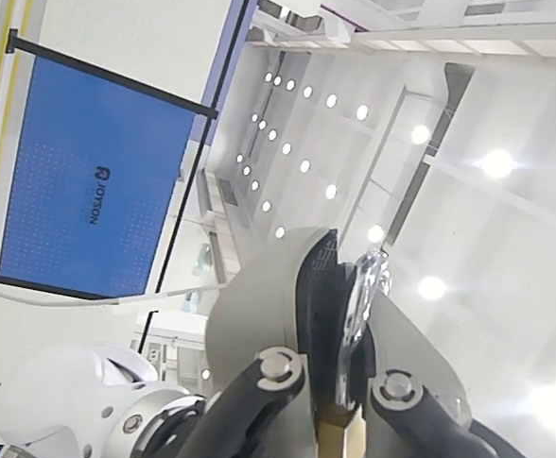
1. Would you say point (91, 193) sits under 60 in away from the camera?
no
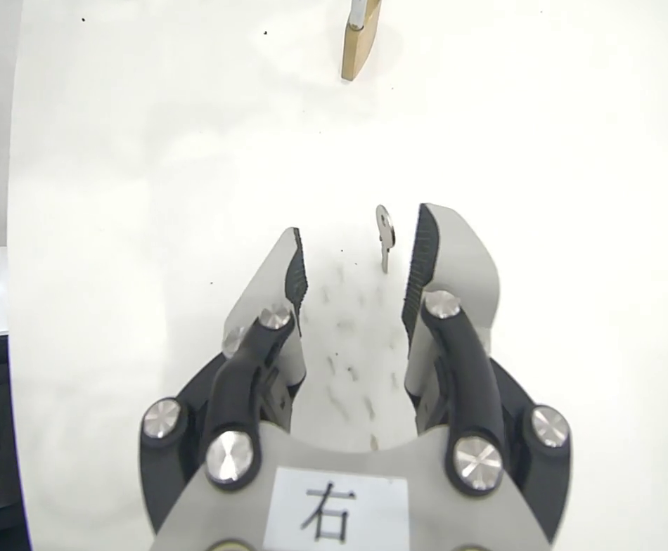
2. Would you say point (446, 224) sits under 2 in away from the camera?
no
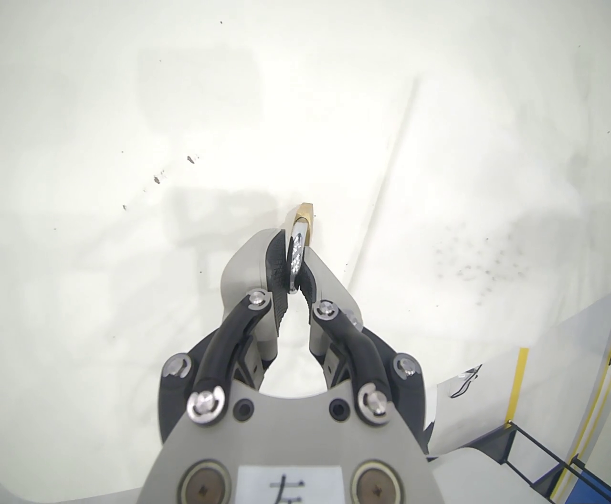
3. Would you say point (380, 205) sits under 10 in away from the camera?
yes
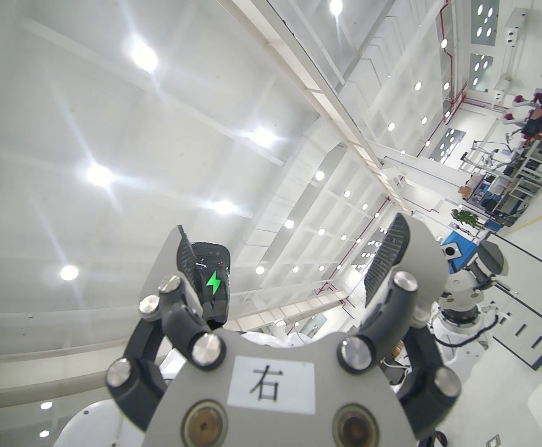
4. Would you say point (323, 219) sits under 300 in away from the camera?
yes
